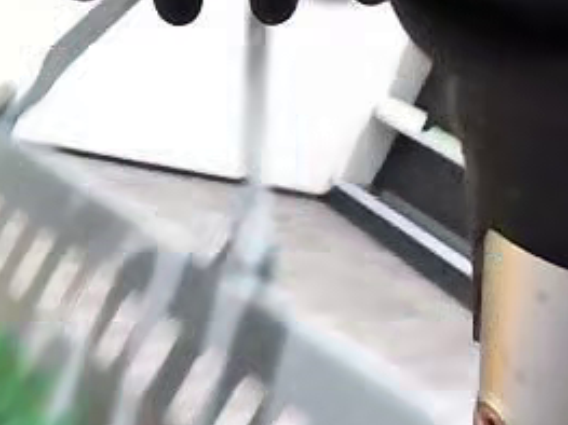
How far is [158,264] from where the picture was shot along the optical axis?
207 millimetres

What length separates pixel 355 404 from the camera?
7.17 inches

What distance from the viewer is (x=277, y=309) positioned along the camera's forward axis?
7.56 inches

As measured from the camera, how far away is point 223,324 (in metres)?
0.197

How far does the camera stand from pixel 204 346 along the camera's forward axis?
0.199m

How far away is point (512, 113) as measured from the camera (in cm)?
7.2

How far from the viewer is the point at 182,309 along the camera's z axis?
0.665 ft

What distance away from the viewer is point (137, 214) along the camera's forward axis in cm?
21.4
